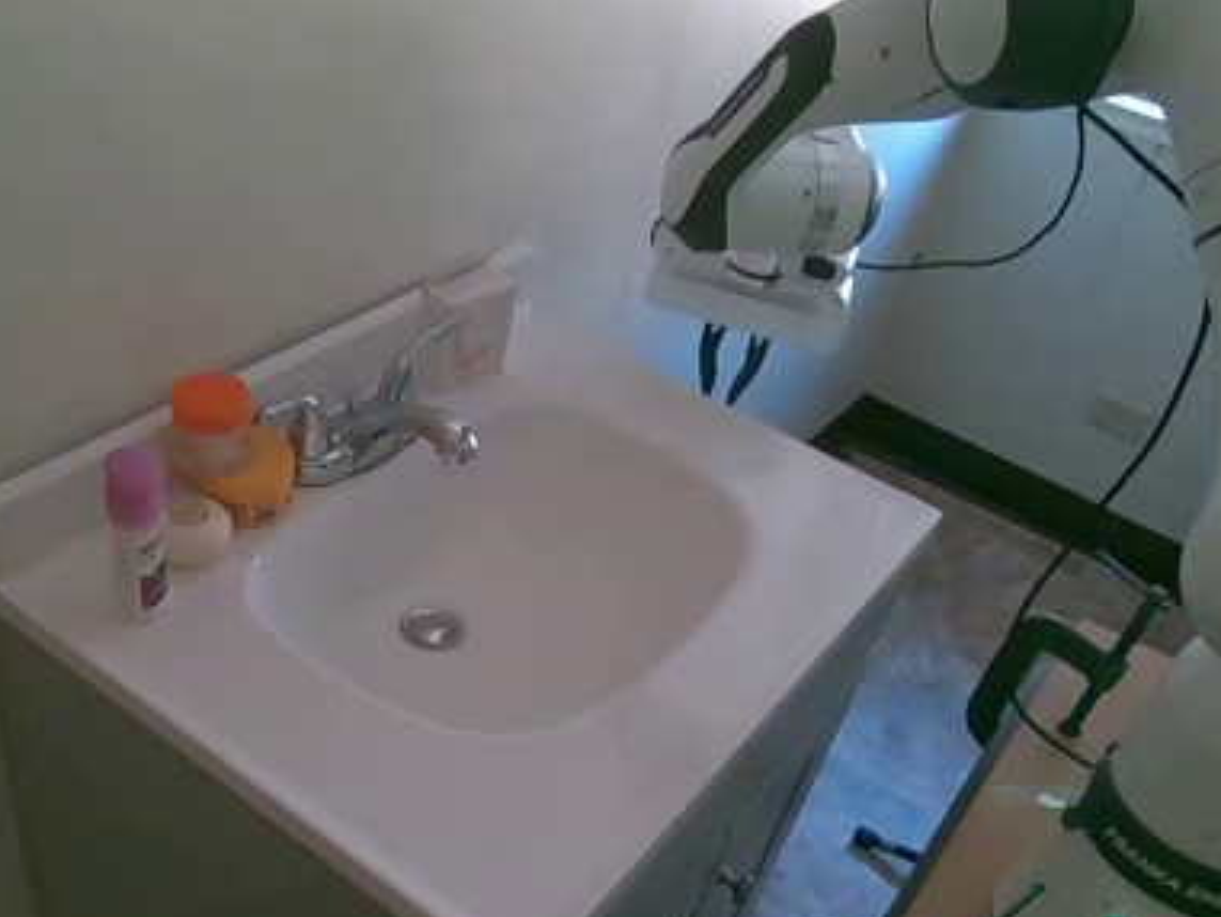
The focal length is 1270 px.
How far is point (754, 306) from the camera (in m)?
1.21
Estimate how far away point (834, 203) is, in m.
1.02
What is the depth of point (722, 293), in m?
1.22
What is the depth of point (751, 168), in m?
0.95
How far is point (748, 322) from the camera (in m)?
1.23
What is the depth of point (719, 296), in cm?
122.0
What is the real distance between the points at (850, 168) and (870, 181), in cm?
1.9
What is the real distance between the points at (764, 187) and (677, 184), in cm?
6.9
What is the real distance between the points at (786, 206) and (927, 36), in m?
0.22
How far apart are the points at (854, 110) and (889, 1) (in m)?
0.07
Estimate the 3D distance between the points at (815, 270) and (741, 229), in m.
0.16
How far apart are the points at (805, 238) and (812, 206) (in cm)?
2.9
